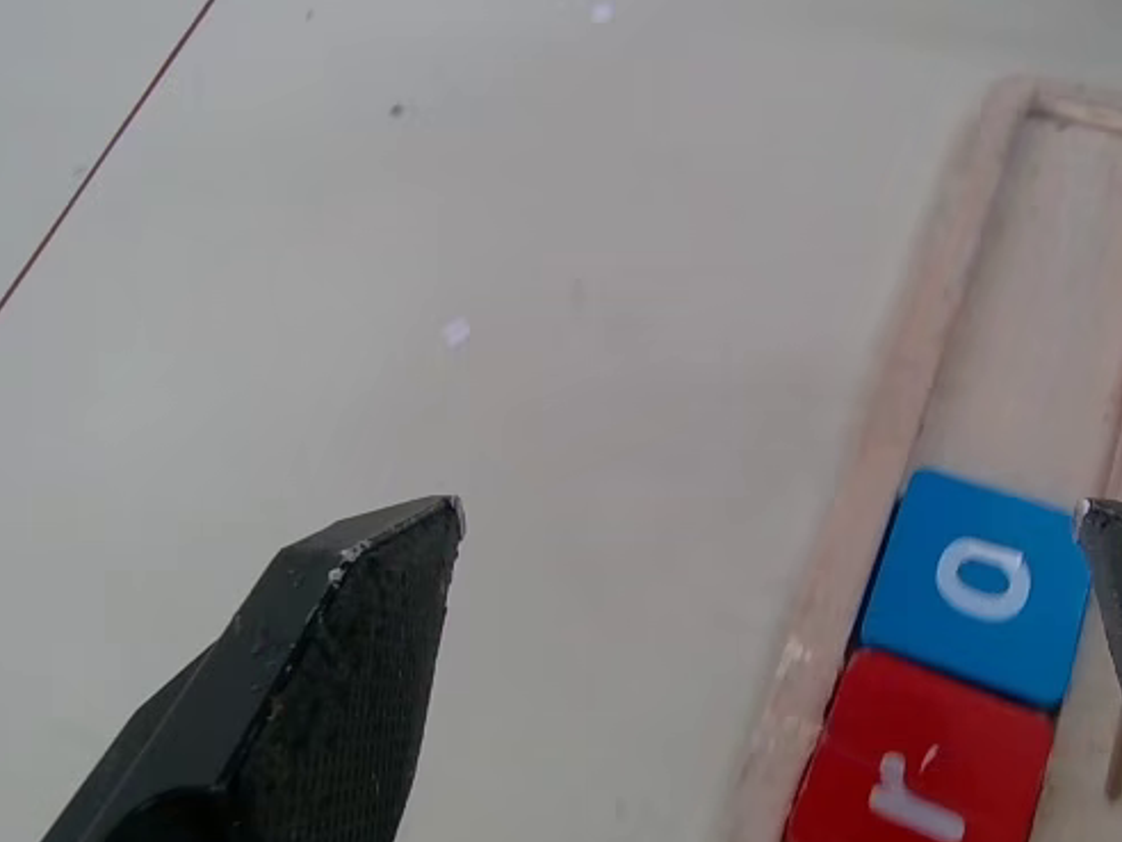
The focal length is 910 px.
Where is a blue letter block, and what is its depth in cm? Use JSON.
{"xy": [979, 592], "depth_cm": 14.1}
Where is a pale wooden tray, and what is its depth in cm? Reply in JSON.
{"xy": [1070, 352], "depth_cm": 16.2}
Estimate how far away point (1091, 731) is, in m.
0.14
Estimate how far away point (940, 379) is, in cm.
16.2
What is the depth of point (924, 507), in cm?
14.7
